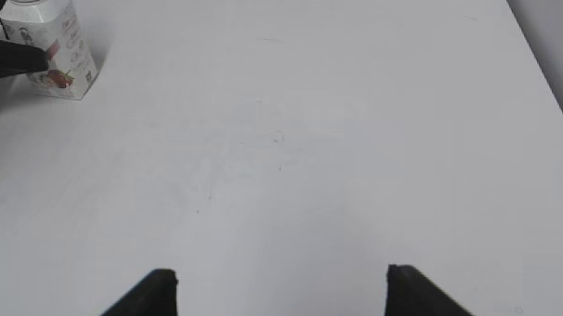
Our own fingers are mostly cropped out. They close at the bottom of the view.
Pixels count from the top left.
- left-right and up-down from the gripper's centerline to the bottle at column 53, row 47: 21.1 centimeters left, then 2.9 centimeters up
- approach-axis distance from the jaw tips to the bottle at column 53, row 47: 36.7 centimeters
